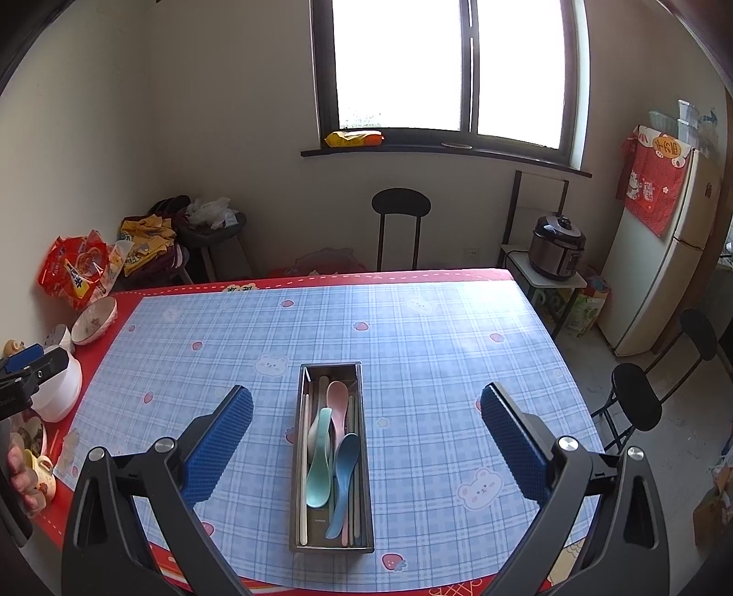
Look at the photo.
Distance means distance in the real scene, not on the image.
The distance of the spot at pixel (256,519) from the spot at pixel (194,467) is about 34 cm.
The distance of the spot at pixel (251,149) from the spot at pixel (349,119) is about 48 cm.
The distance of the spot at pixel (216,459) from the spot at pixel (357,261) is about 142 cm.
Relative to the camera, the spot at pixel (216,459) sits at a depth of 8 cm.
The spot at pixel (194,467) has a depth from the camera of 6 cm.
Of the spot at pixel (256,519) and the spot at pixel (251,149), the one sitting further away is the spot at pixel (251,149).
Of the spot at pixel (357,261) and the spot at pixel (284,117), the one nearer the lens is the spot at pixel (284,117).
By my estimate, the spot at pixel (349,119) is 114 cm from the camera.
